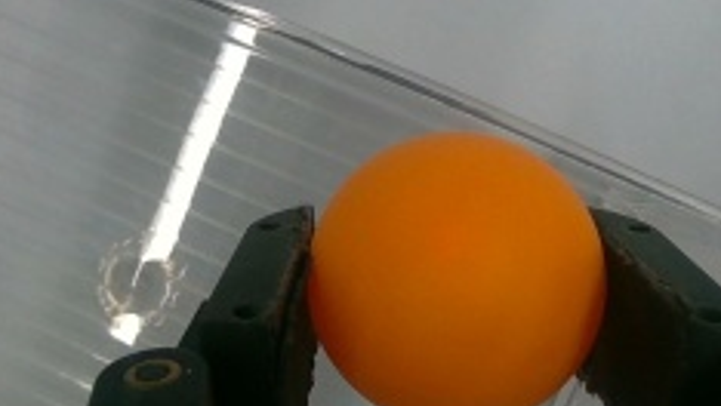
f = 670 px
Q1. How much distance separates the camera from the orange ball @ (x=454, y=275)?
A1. 7 cm

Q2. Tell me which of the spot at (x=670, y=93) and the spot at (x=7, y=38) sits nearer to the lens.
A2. the spot at (x=670, y=93)

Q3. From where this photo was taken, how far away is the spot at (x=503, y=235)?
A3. 7 cm

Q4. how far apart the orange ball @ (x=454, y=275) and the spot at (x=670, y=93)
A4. 13 cm

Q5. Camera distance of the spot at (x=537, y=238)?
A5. 7 cm

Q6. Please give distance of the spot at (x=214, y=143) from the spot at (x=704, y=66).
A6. 14 cm

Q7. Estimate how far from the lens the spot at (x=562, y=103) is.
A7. 18 cm

